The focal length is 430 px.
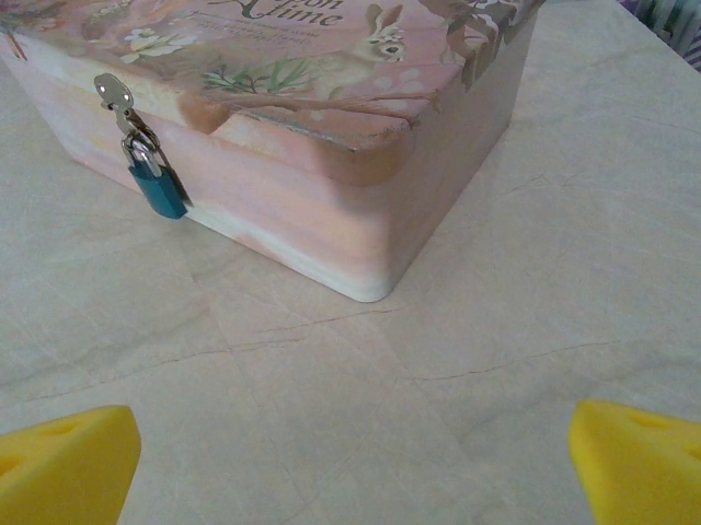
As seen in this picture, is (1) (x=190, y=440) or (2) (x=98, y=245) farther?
(2) (x=98, y=245)

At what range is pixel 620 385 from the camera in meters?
0.16

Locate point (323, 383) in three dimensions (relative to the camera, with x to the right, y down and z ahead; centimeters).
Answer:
(-0.9, 4.7, 17.0)

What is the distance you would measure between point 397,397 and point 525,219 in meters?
0.12

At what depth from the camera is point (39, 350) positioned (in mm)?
188

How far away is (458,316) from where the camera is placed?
186 mm

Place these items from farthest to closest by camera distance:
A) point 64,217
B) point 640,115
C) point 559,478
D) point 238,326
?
1. point 640,115
2. point 64,217
3. point 238,326
4. point 559,478

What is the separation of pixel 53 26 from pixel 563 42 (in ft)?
1.14

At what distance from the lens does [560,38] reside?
343mm

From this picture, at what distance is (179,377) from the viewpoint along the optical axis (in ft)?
0.58

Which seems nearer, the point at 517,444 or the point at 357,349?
the point at 517,444

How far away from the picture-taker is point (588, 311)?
183 mm

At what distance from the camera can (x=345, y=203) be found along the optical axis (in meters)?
0.15

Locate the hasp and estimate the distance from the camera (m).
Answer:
[115,98], 0.176 m

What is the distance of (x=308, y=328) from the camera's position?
0.613ft

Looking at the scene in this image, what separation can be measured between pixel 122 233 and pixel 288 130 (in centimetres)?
14.4

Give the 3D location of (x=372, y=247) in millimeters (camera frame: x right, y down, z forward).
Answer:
(10, -6, 164)

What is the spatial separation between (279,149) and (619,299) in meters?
0.16
